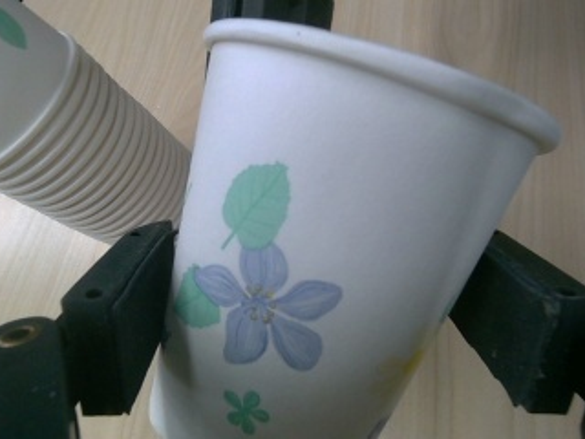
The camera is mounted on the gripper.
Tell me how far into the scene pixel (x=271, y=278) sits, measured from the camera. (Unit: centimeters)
around 6.2 centimeters
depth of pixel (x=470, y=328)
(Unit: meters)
around 0.086 meters
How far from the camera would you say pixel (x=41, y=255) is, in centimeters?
around 26.6 centimeters
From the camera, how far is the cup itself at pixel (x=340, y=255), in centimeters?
around 5.9 centimeters
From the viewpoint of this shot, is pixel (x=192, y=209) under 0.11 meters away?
yes
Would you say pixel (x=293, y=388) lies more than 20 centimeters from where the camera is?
no
